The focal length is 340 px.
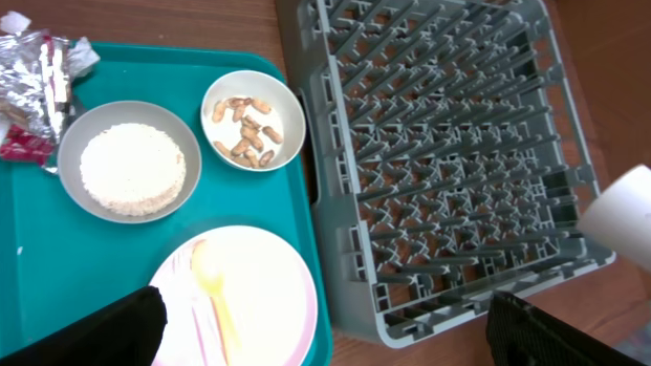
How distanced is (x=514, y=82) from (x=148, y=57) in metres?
0.574

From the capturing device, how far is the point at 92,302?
32.3cm

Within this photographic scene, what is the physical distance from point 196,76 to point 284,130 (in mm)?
124

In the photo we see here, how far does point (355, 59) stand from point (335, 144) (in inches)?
7.45

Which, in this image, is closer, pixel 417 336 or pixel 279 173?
pixel 417 336

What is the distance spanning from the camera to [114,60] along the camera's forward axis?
37.5 cm

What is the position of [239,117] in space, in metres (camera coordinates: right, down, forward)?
(-0.105, -0.080, 0.418)

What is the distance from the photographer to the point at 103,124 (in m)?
0.337

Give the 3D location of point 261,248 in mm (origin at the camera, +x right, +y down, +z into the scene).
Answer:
(-73, 74, 389)

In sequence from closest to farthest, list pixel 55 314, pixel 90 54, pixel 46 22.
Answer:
pixel 55 314
pixel 90 54
pixel 46 22

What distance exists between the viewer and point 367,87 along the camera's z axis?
51.2 cm

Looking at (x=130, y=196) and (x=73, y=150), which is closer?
(x=73, y=150)

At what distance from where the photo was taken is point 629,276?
74.0cm

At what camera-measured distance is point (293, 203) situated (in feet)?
1.417

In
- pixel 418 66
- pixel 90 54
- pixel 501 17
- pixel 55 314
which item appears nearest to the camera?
pixel 55 314

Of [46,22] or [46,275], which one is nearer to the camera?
[46,275]

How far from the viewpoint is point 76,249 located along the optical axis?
1.072ft

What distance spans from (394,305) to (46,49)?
0.471m

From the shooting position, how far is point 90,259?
330 millimetres

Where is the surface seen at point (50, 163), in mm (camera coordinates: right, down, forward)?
(-252, -18, 311)

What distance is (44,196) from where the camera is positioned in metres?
0.325

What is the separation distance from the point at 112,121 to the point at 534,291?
551mm

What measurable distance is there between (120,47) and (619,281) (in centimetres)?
98.9
